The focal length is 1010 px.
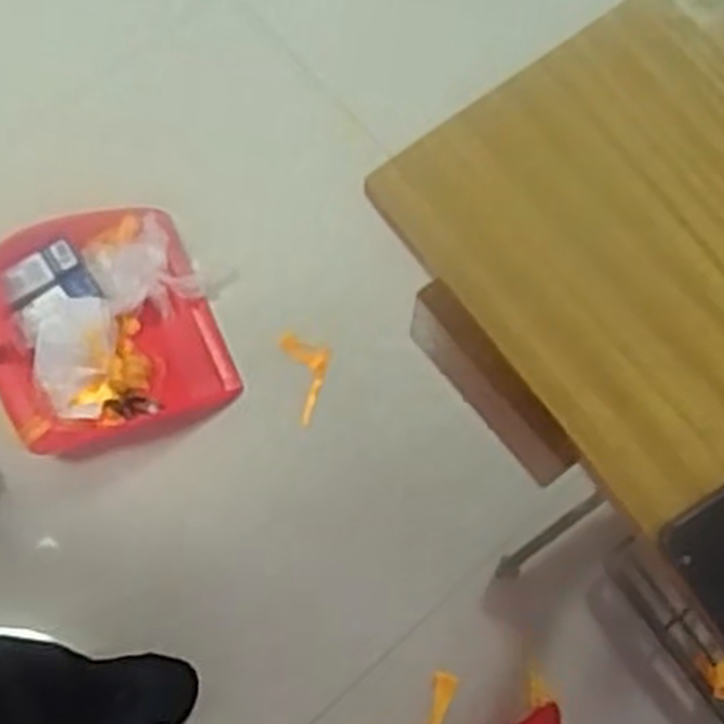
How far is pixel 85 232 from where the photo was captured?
123.9 centimetres

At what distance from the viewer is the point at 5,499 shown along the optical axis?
118.4 centimetres

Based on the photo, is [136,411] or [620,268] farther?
[136,411]

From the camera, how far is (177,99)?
4.728 ft

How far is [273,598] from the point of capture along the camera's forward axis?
116.7cm

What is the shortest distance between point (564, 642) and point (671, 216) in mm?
745

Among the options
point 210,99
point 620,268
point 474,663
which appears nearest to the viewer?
point 620,268

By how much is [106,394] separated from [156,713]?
36.5cm

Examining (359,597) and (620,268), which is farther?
(359,597)

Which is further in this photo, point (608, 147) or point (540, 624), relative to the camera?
point (540, 624)

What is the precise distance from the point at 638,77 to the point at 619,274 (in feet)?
0.347

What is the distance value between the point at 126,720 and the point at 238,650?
0.457ft

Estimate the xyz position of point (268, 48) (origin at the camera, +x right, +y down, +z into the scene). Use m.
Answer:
(-0.122, -0.418, 1.410)

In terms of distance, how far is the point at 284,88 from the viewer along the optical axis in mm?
1380

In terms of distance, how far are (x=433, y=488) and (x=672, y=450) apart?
735 mm

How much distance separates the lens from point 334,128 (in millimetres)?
1331

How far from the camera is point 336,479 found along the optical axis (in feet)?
3.960

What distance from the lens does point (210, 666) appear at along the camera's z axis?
3.723ft

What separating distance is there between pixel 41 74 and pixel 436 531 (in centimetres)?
88.6

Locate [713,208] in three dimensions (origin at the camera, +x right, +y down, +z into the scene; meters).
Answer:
(0.174, -0.076, 0.494)

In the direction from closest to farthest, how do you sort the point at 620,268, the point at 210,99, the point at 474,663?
the point at 620,268 → the point at 474,663 → the point at 210,99

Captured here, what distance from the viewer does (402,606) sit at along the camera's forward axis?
1.145 metres

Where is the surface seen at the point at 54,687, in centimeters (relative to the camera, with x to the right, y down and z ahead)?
(-31.5, 33.6, 105.1)
